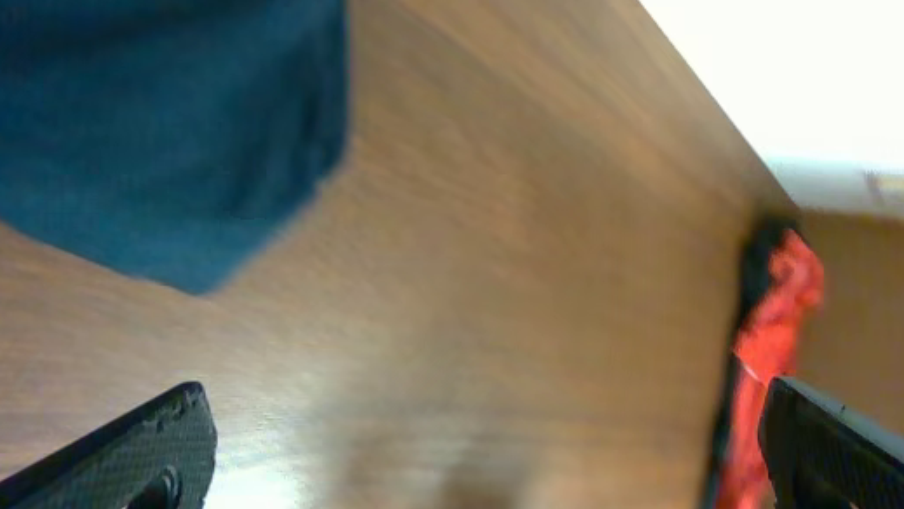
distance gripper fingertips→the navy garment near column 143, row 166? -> Close to 7.6 inches.
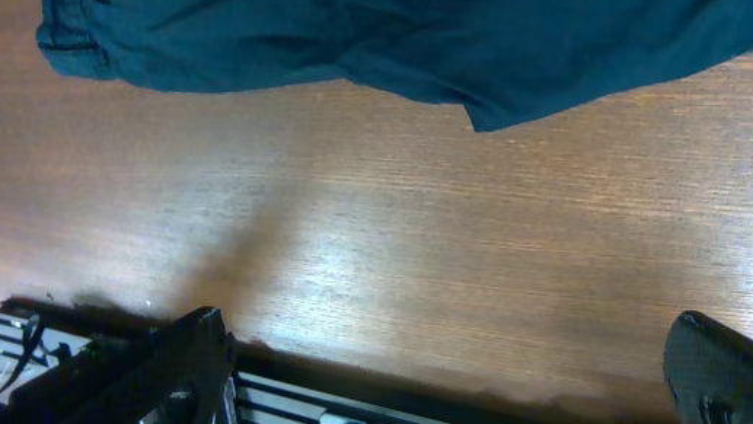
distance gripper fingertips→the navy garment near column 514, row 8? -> Close to 7.0 inches.
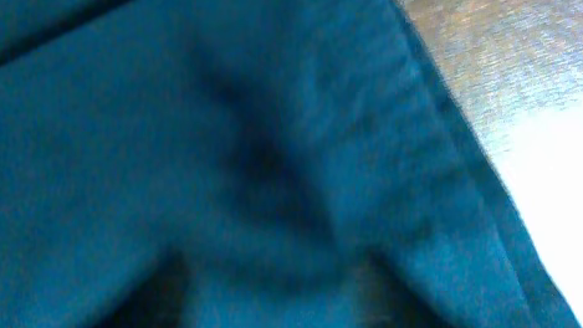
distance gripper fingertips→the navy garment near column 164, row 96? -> Close to 2.2 inches.
